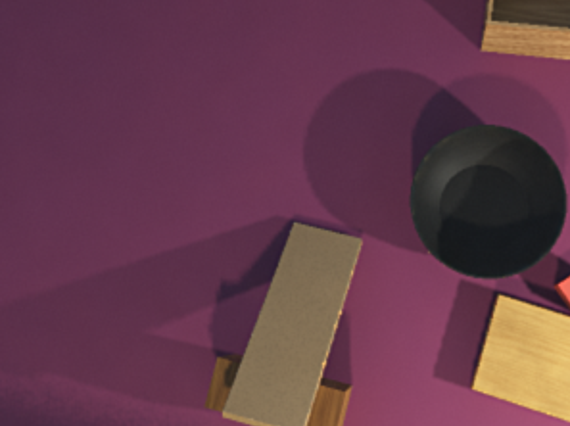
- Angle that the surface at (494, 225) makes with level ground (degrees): 0
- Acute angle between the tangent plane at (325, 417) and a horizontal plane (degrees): 1
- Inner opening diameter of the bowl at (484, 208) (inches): 6
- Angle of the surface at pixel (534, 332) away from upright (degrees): 90
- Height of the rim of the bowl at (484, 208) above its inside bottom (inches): 2
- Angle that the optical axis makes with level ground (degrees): 78
